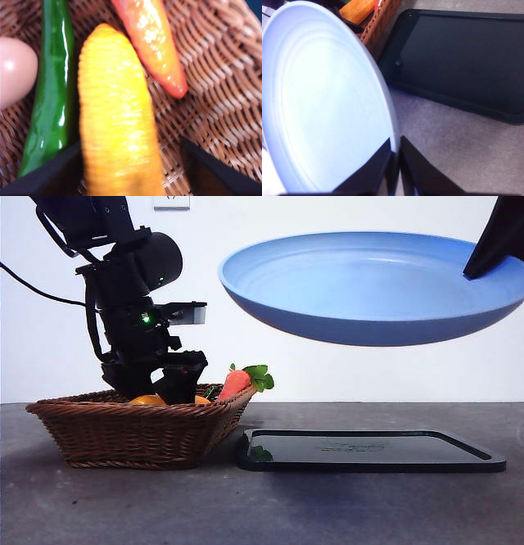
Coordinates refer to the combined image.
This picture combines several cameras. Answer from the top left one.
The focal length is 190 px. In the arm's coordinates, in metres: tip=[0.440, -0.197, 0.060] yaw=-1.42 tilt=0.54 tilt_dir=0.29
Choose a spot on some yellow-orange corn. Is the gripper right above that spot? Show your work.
Yellow-orange corn: at (116, 123)
Going straight down, the gripper lands at: (135, 142)
Error right in the picture ≈ -0.008 m
Error up in the picture ≈ 0.011 m
Picture right, in the arm's axes = (cos(yaw), sin(yaw)) = (cos(-1.42), sin(-1.42)) = (0.150, -0.989)
Picture up, in the arm's axes = (-sin(yaw), cos(yaw)) = (0.989, 0.150)
Move = error right * picture right + error up * picture up = -0.008 * (0.150, -0.989) + 0.011 * (0.989, 0.150) = (0.010, 0.010) m
New position = tip + move = (0.440, -0.197) + (0.010, 0.010) = (0.450, -0.187) m
Distance to move = sqrt(0.010^2 + 0.010^2) = 0.014 m
Lined up (within 0.02 m)? 0.014 < 0.02, so yes
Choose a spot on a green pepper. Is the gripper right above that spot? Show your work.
Green pepper: at (51, 90)
Going straight down, the gripper lands at: (135, 142)
Error right in the picture ≈ -0.053 m
Error up in the picture ≈ 0.033 m
Picture right, in the arm's axes = (cos(yaw), sin(yaw)) = (cos(-1.42), sin(-1.42)) = (0.150, -0.989)
Picture up, in the arm's axes = (-sin(yaw), cos(yaw)) = (0.989, 0.150)
Move = error right * picture right + error up * picture up = -0.053 * (0.150, -0.989) + 0.033 * (0.989, 0.150) = (0.025, 0.057) m
New position = tip + move = (0.440, -0.197) + (0.025, 0.057) = (0.465, -0.140) m
Distance to move = sqrt(0.025^2 + 0.057^2) = 0.062 m
Lined up (within 0.02 m)? 0.062 >= 0.02, so no
